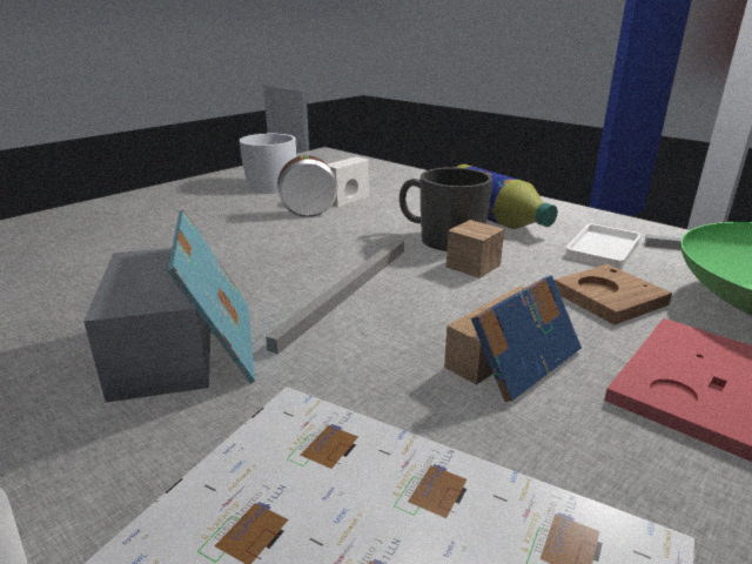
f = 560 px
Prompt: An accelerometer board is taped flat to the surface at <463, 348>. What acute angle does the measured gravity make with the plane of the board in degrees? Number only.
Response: 0

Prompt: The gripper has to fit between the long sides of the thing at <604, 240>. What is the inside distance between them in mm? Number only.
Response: 63

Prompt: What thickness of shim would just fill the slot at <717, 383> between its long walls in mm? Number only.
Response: 10

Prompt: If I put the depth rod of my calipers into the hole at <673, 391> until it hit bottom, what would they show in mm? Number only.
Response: 4

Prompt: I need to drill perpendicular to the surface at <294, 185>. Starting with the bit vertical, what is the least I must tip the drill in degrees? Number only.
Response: 90

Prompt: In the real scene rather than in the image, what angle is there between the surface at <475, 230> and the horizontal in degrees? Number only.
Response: 1

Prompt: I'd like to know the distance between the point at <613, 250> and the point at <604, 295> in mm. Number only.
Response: 160

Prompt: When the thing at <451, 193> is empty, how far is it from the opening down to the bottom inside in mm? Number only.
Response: 81

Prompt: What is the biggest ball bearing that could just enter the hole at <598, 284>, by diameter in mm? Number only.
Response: 41

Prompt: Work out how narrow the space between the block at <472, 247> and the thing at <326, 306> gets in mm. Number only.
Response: 63

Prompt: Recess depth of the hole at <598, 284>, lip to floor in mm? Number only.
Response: 8

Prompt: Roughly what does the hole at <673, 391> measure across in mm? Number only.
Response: 34

